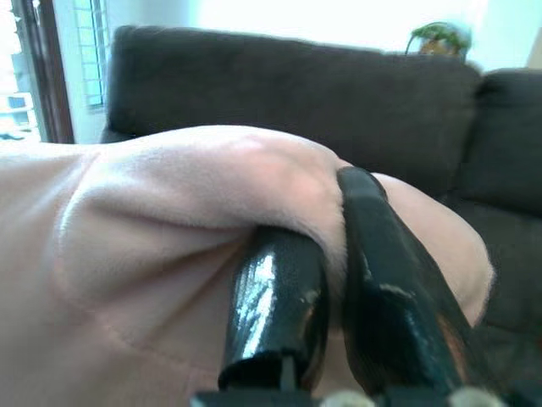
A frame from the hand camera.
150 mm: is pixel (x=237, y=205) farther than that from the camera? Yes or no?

no

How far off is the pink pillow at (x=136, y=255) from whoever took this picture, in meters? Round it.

The camera is 0.07 m from the pink pillow at (x=136, y=255).

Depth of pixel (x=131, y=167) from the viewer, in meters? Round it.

The camera is 0.08 m from pixel (x=131, y=167).

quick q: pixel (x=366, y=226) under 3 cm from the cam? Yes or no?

no

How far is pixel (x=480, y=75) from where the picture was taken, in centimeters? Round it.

Roughly 56 cm.

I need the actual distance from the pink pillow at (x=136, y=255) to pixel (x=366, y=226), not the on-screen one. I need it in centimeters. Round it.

About 5 cm.

